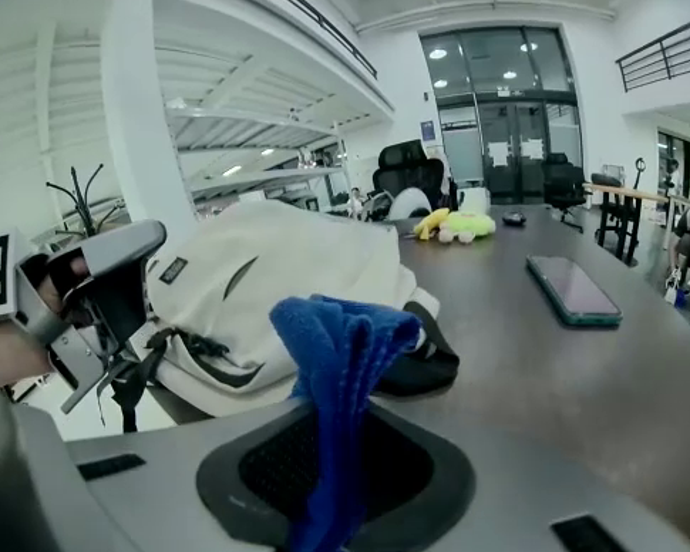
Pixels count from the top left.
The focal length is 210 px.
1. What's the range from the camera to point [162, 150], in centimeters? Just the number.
69.7
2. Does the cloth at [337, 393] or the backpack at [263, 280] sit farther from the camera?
backpack
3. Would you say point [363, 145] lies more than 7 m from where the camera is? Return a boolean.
false
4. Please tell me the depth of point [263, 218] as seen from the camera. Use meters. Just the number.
0.324
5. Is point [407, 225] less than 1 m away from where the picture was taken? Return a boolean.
true
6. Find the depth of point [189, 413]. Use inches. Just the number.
5.8
